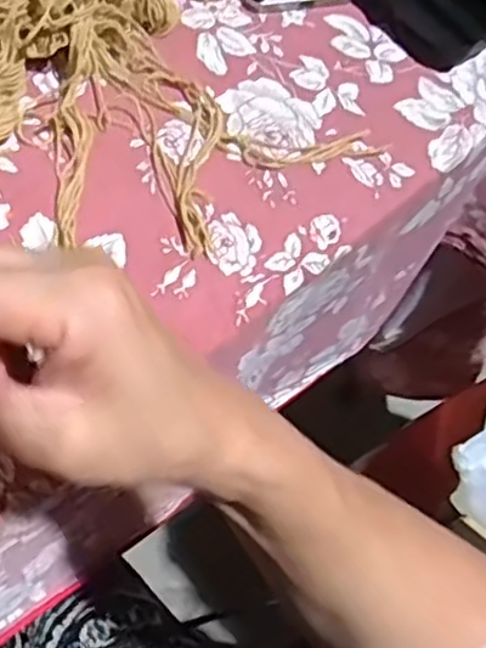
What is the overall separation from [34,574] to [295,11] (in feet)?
1.308

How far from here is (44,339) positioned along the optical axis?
8.61 inches

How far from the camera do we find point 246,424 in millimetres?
268

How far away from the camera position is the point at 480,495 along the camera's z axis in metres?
0.587

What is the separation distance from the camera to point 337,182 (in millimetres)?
451

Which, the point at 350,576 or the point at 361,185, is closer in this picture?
the point at 350,576

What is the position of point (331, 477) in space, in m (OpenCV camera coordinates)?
(0.033, 0.059, 0.303)

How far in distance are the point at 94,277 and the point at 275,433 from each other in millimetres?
95

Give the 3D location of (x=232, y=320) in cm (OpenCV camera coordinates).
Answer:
(-0.6, -0.2, 39.7)

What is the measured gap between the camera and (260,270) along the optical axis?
1.359 ft

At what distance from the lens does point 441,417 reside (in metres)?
0.732

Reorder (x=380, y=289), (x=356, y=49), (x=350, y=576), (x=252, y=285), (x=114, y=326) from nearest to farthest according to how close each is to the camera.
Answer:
(x=114, y=326) → (x=350, y=576) → (x=252, y=285) → (x=356, y=49) → (x=380, y=289)

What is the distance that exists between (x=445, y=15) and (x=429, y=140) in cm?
10.7

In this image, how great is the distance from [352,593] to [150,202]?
22.5cm

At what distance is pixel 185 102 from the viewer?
460mm

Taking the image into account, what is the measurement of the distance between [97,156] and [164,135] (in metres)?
0.044

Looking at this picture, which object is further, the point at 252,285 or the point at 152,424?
the point at 252,285

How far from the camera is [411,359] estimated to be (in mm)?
1033

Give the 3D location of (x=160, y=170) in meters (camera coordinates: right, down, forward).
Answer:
(-0.048, -0.089, 0.435)

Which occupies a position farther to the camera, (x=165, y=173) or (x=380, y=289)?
(x=380, y=289)

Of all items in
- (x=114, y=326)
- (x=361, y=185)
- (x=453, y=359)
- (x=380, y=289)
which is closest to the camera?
(x=114, y=326)

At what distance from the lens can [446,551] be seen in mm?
346

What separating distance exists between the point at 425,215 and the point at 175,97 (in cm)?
18.2
